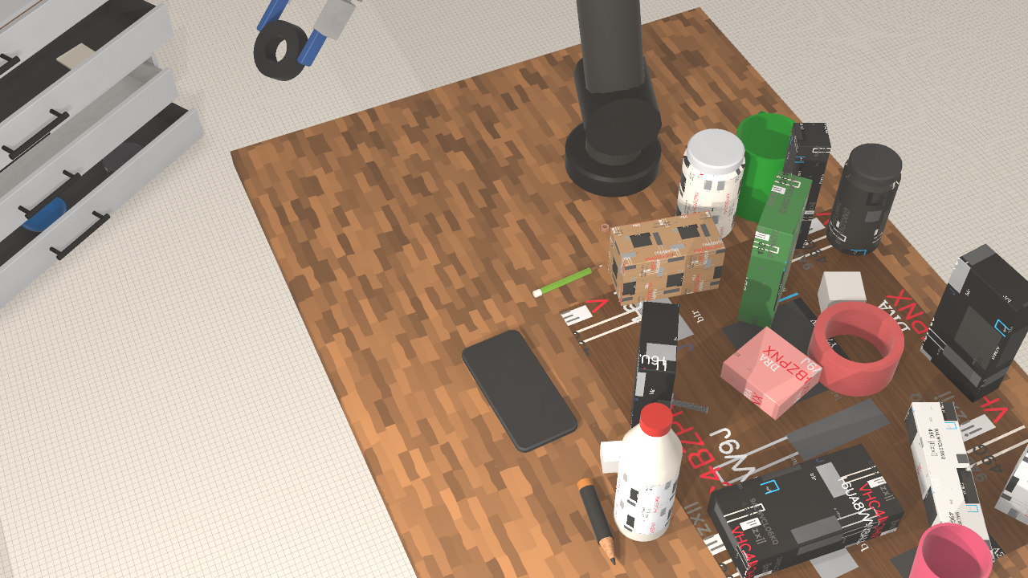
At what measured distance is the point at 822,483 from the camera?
126.4 centimetres

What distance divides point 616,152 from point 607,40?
16.6cm

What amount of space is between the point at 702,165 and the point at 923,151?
4.216ft

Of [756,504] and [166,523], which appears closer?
[756,504]

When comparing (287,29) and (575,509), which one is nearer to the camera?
(575,509)

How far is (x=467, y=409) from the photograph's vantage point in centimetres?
137.6

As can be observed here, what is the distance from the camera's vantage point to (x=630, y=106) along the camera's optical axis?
4.829 ft

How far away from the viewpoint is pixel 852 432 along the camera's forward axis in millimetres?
1352

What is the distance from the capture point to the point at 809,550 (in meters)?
1.234

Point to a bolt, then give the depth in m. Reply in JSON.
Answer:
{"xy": [688, 405], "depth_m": 1.362}

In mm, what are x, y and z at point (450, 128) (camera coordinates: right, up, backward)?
(-86, 219, -1667)

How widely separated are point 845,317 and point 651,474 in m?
0.377

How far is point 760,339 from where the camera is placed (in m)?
1.396

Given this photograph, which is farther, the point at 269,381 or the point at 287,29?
the point at 269,381

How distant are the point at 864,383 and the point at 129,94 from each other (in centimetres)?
173.5

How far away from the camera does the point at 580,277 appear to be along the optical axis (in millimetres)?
1491

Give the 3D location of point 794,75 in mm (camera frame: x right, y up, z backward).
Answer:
(618, 471, -2699)

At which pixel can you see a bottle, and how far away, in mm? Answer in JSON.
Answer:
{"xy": [647, 475], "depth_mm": 1169}

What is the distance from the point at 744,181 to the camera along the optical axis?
59.48 inches
